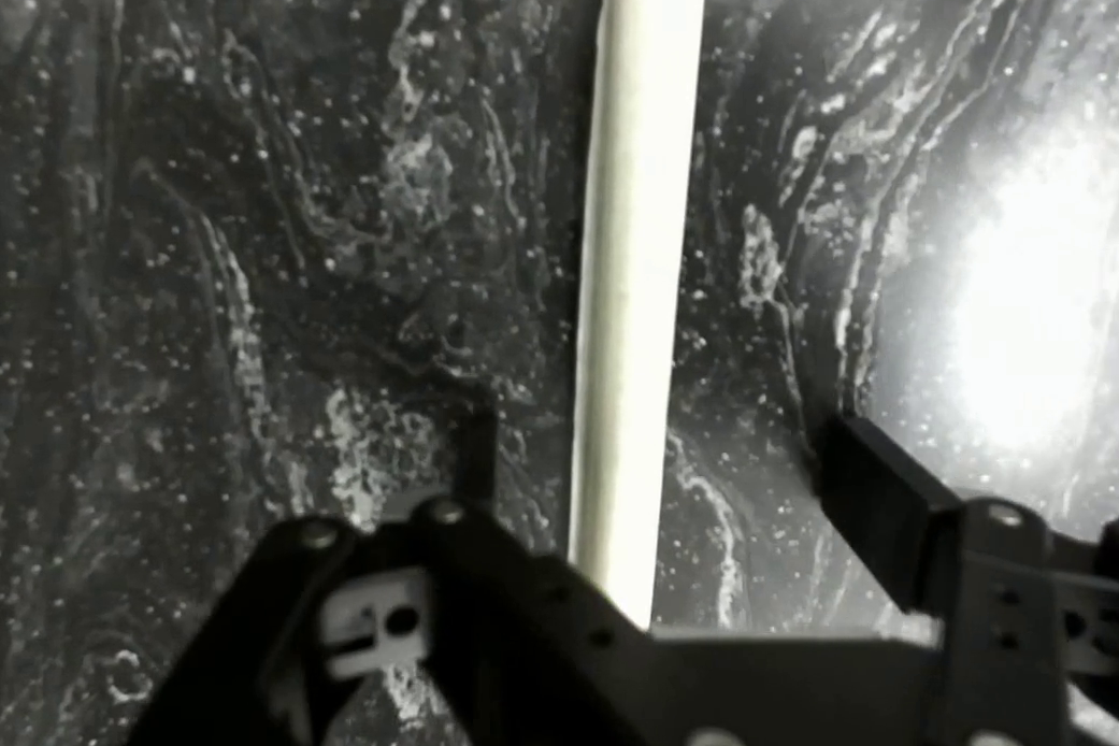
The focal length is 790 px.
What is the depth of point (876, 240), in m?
0.149
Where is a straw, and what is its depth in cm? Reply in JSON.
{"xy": [634, 282], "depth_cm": 14.4}
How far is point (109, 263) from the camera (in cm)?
15.7
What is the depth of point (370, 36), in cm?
14.0
